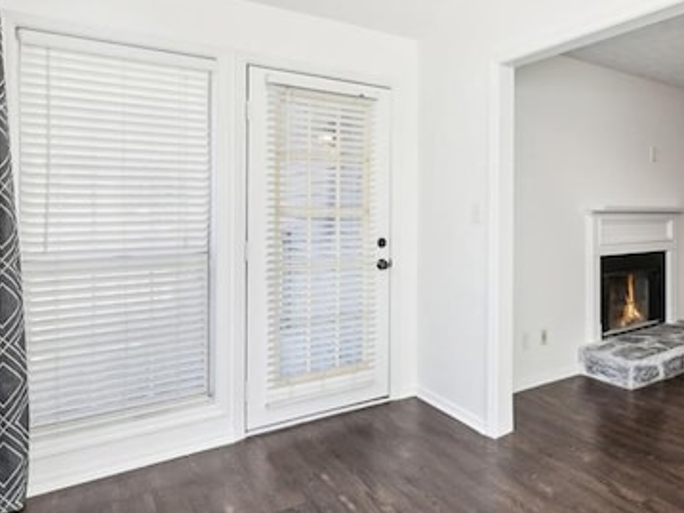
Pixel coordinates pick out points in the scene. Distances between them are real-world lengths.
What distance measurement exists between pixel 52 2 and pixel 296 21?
1216 mm

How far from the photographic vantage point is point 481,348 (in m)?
3.13

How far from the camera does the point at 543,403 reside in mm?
3522

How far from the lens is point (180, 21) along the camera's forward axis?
9.71 feet

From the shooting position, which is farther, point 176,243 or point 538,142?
point 538,142

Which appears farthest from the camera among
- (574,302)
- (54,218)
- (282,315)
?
(574,302)

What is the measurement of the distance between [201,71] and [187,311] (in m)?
1.33

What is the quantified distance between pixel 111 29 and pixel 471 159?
6.65ft

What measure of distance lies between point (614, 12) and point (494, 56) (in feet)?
2.66

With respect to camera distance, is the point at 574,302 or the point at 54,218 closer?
the point at 54,218

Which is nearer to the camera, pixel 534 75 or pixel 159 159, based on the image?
pixel 159 159

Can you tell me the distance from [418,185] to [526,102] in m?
1.08

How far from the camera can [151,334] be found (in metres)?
3.07

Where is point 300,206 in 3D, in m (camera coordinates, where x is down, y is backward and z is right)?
(-0.31, -3.34, -0.23)

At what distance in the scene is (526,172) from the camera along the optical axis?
378 centimetres

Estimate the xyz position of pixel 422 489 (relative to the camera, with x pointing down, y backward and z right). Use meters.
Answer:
(1.10, -2.56, 0.40)

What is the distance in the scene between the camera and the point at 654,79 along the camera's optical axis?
4.38 meters

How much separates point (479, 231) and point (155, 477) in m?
2.13

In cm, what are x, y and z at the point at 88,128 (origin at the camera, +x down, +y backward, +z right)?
(-64, -284, -122)

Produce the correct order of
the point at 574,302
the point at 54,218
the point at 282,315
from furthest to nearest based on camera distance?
the point at 574,302, the point at 282,315, the point at 54,218

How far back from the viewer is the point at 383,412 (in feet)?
11.5

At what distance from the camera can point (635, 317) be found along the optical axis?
4.56 meters

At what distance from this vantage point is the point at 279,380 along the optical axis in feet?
11.1
